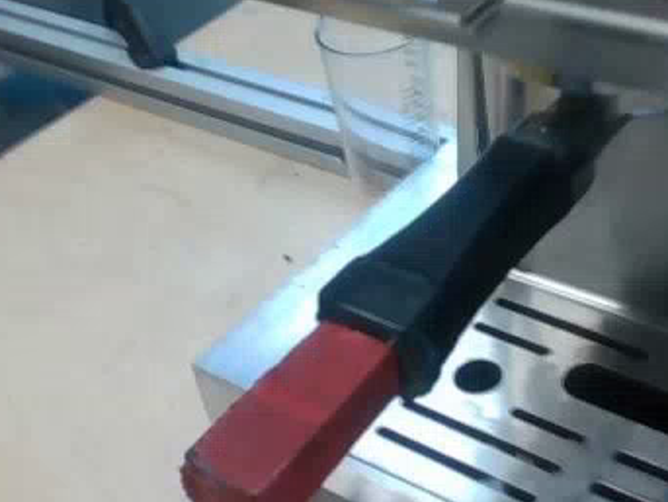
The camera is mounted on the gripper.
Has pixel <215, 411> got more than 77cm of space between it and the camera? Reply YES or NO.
NO.
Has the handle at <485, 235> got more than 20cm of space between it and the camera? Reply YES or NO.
YES.
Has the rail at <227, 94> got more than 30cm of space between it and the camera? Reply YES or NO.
YES.
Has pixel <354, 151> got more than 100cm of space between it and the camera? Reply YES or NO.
NO.
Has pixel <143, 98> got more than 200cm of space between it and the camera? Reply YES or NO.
NO.
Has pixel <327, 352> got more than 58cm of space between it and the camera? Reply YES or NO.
NO.
